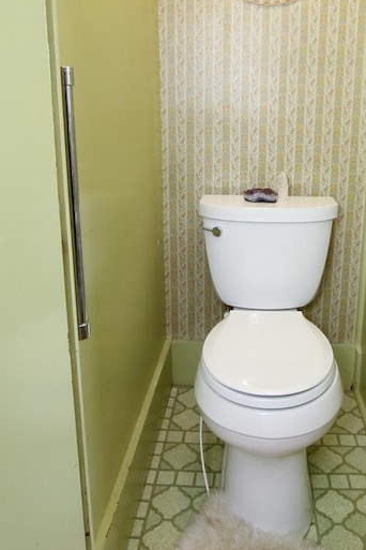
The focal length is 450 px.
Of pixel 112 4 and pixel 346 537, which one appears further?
pixel 346 537

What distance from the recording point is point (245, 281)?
1499mm

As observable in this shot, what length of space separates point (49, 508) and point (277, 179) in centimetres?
122

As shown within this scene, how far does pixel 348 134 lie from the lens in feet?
4.97

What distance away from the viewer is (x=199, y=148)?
1.61 metres

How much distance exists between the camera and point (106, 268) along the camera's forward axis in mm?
1112

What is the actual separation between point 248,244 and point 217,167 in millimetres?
360

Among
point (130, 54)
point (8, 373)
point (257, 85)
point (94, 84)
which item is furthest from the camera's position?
point (257, 85)

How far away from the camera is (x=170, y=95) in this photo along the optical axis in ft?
5.11

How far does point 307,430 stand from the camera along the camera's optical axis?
3.70 ft

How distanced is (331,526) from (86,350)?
90cm

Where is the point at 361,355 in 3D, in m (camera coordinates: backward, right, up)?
(-1.79, 0.71, -0.31)

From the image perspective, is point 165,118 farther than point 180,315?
No

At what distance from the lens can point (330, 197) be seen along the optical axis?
158cm

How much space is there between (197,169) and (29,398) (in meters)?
1.17

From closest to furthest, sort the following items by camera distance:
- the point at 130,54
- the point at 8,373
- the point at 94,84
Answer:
the point at 8,373, the point at 94,84, the point at 130,54

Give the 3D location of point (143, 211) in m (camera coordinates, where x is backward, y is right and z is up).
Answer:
(-1.45, -0.12, 0.21)

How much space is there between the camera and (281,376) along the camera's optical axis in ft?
3.80

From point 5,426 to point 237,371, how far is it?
0.69 meters

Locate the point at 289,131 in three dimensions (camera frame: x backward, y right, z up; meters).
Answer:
(-1.54, 0.39, 0.52)

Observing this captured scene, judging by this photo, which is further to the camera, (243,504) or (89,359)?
(243,504)

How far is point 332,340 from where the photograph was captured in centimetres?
183

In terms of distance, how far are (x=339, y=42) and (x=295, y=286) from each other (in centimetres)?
87
